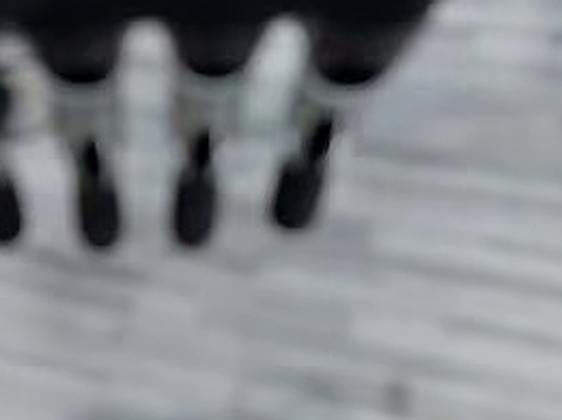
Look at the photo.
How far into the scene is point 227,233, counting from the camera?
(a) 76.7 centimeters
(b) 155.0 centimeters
(a) 76.7 centimeters
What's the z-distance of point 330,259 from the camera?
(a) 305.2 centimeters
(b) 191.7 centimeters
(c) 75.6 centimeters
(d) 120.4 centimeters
(c) 75.6 centimeters
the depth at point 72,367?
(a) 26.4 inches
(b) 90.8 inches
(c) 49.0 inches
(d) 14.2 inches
(a) 26.4 inches
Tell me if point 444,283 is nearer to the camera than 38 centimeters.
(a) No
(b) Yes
(a) No
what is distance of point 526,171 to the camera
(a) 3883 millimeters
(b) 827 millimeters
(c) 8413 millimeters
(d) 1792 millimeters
(b) 827 millimeters
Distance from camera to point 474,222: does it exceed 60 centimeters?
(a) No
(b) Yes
(b) Yes
